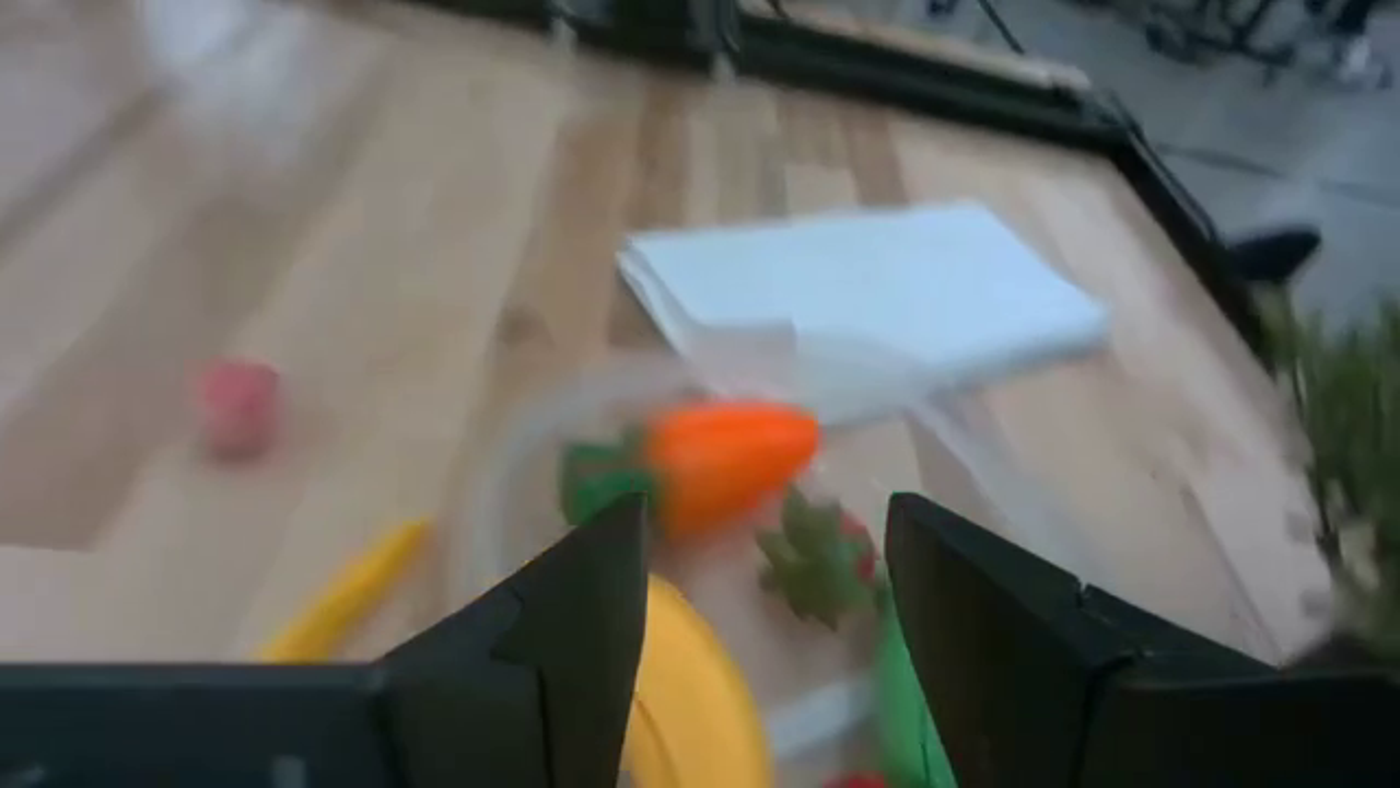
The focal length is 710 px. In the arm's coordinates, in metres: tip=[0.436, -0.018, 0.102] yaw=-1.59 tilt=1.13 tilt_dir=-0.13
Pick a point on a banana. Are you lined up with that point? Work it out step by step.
Banana: pixel (690, 701)
Where the gripper would land, going straight down: (666, 706)
Offset right in the picture ≈ 0.006 m
Offset up in the picture ≈ 0.001 m
Picture right, in the arm's axes = (cos(yaw), sin(yaw)) = (cos(-1.59), sin(-1.59)) = (-0.019, -1.000)
Picture up, in the arm's axes = (-sin(yaw), cos(yaw)) = (1.000, -0.019)
Move = offset right × picture right + offset up × picture up = 0.006 × (-0.019, -1.000) + 0.001 × (1.000, -0.019) = (0.001, -0.006) m
Goal = tip + move = (0.436, -0.018) + (0.001, -0.006) = (0.437, -0.024) m
Length of the move = √(0.001² + (-0.006)²) = 0.006 m
Lined up (within 0.02 m)? 0.006 < 0.02, so yes
